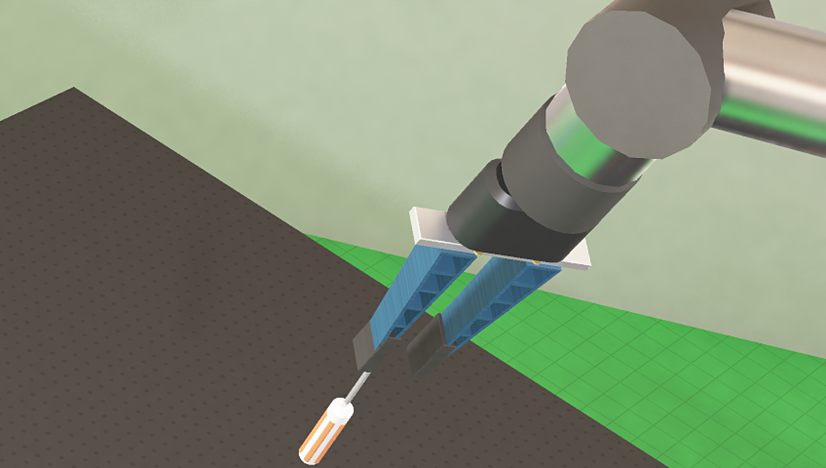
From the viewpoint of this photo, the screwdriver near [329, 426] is 166 centimetres away.
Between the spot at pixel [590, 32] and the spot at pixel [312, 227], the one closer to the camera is the spot at pixel [590, 32].
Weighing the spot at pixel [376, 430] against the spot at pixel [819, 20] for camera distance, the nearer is the spot at pixel [376, 430].
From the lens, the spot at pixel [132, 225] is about 233 centimetres away.
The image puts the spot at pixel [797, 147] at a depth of 139 centimetres.
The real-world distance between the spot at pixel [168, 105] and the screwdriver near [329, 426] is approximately 234 centimetres.
